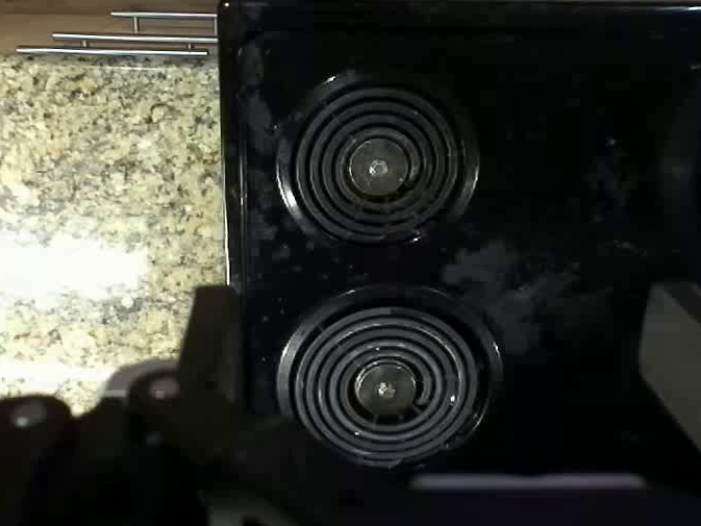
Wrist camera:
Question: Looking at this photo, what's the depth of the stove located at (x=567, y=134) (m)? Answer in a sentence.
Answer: The photo places the stove located at (x=567, y=134) at a depth of 0.717 m.

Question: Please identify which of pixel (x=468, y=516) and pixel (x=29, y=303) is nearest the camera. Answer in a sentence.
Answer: The nearer to the camera, of pixel (x=468, y=516) and pixel (x=29, y=303), is pixel (x=468, y=516).

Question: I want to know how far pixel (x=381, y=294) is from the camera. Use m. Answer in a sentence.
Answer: Pixel (x=381, y=294) has a depth from the camera of 0.762 m.

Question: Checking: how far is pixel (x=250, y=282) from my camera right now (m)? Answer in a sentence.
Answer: Relative to the camera, pixel (x=250, y=282) sits at a depth of 0.750 m.

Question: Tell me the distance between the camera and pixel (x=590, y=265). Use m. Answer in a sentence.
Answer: The scene depth at pixel (x=590, y=265) is 0.771 m.

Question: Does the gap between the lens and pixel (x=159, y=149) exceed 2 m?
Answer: No

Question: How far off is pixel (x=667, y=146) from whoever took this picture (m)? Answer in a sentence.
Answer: Relative to the camera, pixel (x=667, y=146) sits at a depth of 0.729 m.

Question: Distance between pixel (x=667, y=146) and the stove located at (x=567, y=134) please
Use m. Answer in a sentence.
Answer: Between pixel (x=667, y=146) and the stove located at (x=567, y=134), the distance is 0.096 m.

